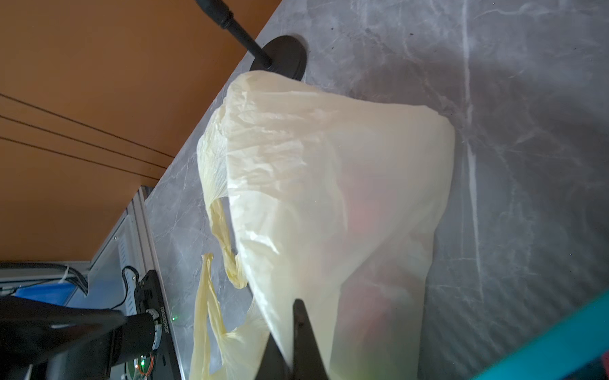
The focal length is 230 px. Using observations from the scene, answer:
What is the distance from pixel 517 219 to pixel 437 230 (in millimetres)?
58

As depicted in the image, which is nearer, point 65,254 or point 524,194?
point 524,194

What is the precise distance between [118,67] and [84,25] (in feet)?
0.22

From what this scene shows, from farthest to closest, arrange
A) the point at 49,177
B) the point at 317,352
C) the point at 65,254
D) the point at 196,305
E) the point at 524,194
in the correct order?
the point at 65,254
the point at 49,177
the point at 196,305
the point at 524,194
the point at 317,352

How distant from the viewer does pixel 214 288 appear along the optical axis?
0.36 m

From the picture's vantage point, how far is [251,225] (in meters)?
0.11

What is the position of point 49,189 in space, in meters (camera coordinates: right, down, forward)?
(-0.539, -0.001, 0.453)

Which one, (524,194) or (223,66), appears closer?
(524,194)

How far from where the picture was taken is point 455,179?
22.8 centimetres

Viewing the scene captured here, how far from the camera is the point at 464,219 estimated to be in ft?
0.72

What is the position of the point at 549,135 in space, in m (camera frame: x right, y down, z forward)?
(0.204, -0.043, 0.201)

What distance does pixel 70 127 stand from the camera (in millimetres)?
408

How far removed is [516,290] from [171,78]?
0.58 m

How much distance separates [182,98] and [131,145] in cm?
15.3

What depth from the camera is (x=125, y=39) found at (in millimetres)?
372

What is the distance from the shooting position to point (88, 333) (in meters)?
0.19

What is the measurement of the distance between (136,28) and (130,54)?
0.143 feet

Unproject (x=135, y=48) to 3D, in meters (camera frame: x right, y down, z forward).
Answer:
(-0.303, -0.237, 0.386)

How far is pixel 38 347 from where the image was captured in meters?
0.18

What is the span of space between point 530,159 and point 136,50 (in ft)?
1.86

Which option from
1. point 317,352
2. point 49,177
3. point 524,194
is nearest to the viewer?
point 317,352

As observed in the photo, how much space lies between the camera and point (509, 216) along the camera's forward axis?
0.667ft

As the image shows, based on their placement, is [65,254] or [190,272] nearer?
[190,272]
